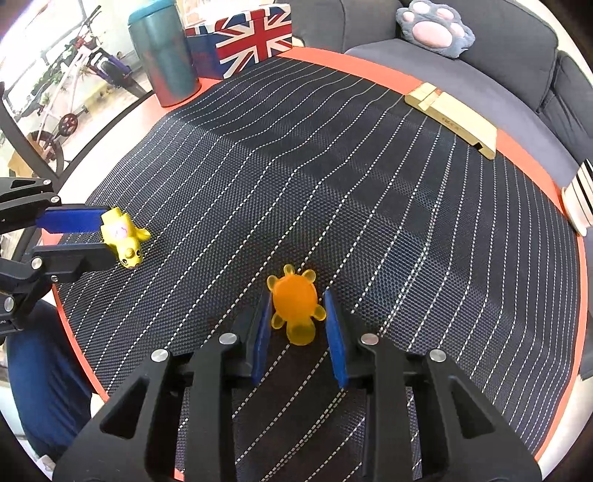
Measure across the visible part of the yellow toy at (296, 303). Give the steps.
True size ≈ 4.3 cm
Edges: (293, 266), (301, 345)
Size in pixels = sqrt((301 - 293)^2 + (345 - 266)^2) = 79 px
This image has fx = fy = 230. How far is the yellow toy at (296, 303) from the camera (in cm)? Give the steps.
Distance from the camera = focal length * true size / size in pixels = 230 * 4.3 / 79 = 12.5 cm
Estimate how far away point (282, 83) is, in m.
0.233
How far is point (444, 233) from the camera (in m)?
0.142
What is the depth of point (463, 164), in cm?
17.4
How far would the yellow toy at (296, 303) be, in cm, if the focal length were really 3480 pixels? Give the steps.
Distance from the camera = focal length * true size / size in pixels = 3480 * 4.3 / 79 = 189.4 cm
